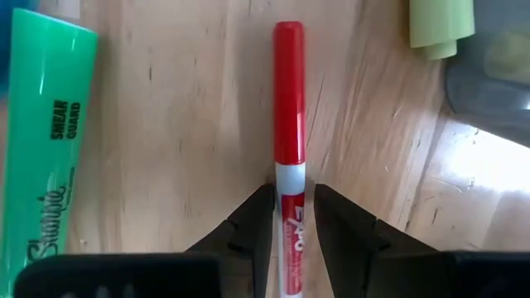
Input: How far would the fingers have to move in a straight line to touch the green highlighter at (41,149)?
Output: Distance from the claw tips to the green highlighter at (41,149) is estimated at 84 mm.
